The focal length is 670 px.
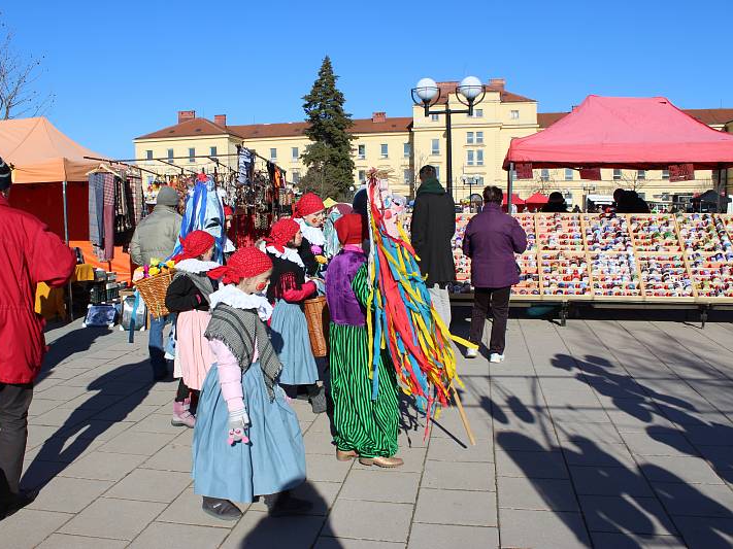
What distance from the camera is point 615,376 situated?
6.75 meters

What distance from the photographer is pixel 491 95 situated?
7338 cm

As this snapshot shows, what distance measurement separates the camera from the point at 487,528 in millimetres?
3580

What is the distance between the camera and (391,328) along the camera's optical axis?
169 inches

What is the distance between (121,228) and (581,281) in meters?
7.92

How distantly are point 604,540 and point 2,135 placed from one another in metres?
14.8

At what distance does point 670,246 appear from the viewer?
10.0 m

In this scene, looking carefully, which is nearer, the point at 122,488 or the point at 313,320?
the point at 122,488

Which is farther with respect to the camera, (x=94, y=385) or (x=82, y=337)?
(x=82, y=337)

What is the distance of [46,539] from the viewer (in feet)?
11.5

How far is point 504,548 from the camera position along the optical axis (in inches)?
133

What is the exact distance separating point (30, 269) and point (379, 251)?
204cm

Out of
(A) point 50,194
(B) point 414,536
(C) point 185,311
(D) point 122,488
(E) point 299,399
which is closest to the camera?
(B) point 414,536

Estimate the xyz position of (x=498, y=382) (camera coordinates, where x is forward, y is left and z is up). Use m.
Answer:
(6.59, -1.28, -1.05)

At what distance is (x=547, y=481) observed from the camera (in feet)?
13.7

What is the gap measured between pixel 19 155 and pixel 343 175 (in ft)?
158

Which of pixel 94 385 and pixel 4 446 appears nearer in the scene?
pixel 4 446

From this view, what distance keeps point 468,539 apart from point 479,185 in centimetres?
7370

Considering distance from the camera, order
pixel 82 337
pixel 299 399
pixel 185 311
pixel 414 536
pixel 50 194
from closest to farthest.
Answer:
pixel 414 536 < pixel 185 311 < pixel 299 399 < pixel 82 337 < pixel 50 194

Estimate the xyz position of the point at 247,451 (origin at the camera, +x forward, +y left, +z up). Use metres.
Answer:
(3.59, 0.63, -0.95)

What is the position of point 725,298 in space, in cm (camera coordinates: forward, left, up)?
(943, -497, -33)

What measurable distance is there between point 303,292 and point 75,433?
6.89 feet

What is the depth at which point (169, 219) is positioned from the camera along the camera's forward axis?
7.02 m
